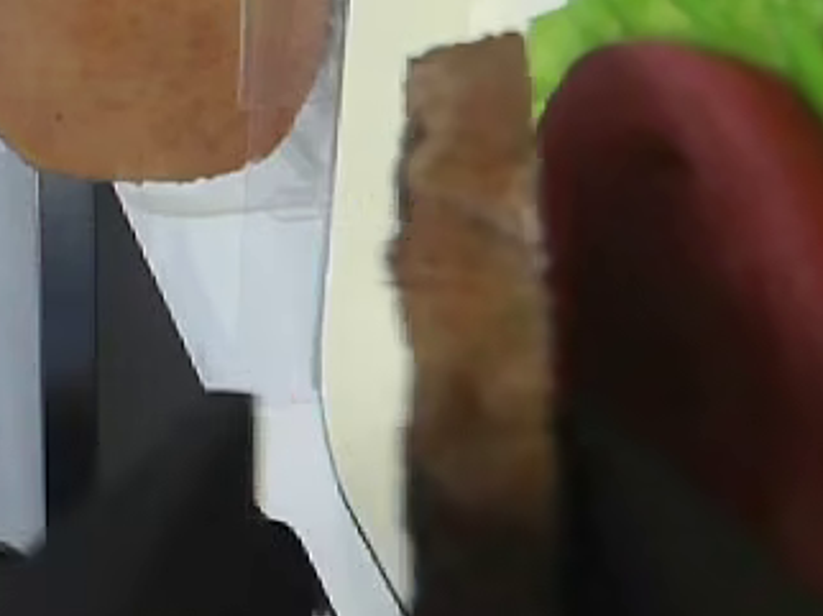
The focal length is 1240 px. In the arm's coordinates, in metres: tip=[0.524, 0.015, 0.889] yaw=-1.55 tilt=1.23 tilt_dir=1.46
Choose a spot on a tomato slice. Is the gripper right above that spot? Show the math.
Tomato slice: at (734, 320)
Where the gripper would land: (744, 406)
Offset right in the image ~ -0.002 m
Offset up in the image ~ 0.009 m
Image right, in the arm's axes = (cos(yaw), sin(yaw)) = (cos(-1.55), sin(-1.55)) = (0.021, -1.000)
Image up, in the arm's axes = (-sin(yaw), cos(yaw)) = (1.000, 0.021)
Move = offset right * image right + offset up * image up = -0.002 * (0.021, -1.000) + 0.009 * (1.000, 0.021) = (0.009, 0.002) m
New position = tip + move = (0.524, 0.015) + (0.009, 0.002) = (0.533, 0.017) m
Length of the move = sqrt(0.009**2 + 0.002**2) = 0.009 m
Lined up (within 0.02 m)? 0.009 < 0.02, so yes
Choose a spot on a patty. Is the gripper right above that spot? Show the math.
Patty: at (479, 474)
Where the gripper would land: (744, 406)
Offset right in the image ~ 0.018 m (as if seen from straight overhead; perspective puts the point's pixel left of the landing spot)
Offset up in the image ~ 0.008 m (as if seen from straight overhead; perspective puts the point's pixel below the landing spot)
Image right, in the arm's axes = (cos(yaw), sin(yaw)) = (cos(-1.55), sin(-1.55)) = (0.021, -1.000)
Image up, in the arm's axes = (-sin(yaw), cos(yaw)) = (1.000, 0.021)
Move = offset right * image right + offset up * image up = 0.018 * (0.021, -1.000) + 0.008 * (1.000, 0.021) = (0.008, -0.018) m
New position = tip + move = (0.524, 0.015) + (0.008, -0.018) = (0.532, -0.003) m
Length of the move = sqrt(0.008**2 + (-0.018)**2) = 0.01970 m
Lined up (within 0.02 m)? 0.01970 < 0.02, so yes
